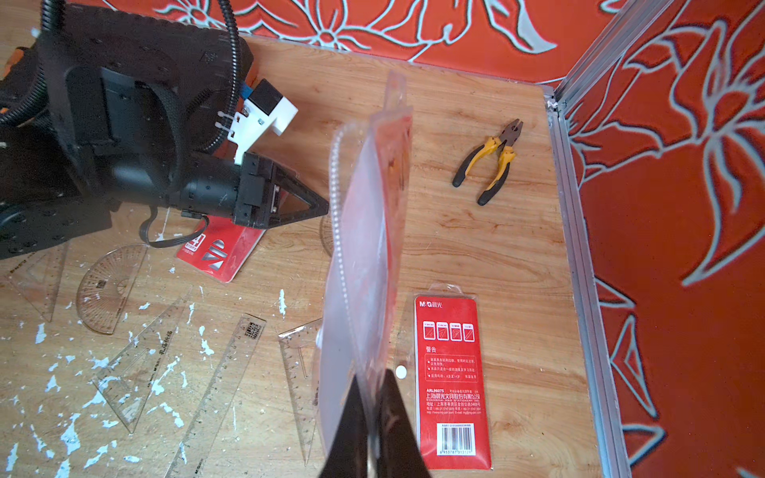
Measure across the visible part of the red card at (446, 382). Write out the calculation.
Physical span: about 7.7 cm
Opposite edges: (417, 385), (483, 380)
Span in the image = sqrt((483 - 417)^2 + (385 - 380)^2) = 66 px
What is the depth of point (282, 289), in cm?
32.7
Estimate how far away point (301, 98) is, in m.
0.434
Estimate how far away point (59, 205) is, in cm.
19.2
